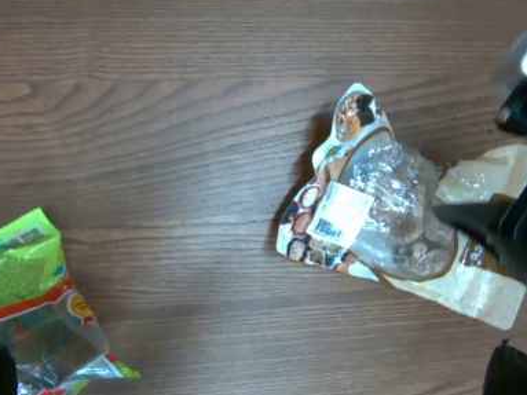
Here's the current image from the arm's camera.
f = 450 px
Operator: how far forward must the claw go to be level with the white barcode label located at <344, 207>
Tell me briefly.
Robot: Estimated 10.2 inches.
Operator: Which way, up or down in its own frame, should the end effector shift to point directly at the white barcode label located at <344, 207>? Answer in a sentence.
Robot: It's down in the gripper's frame.
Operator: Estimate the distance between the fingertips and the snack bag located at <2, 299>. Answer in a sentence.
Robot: That's about 10.7 inches.
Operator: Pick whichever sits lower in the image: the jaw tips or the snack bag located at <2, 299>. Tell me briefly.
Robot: The jaw tips are lower in the image.
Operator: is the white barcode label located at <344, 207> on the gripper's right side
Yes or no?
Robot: yes
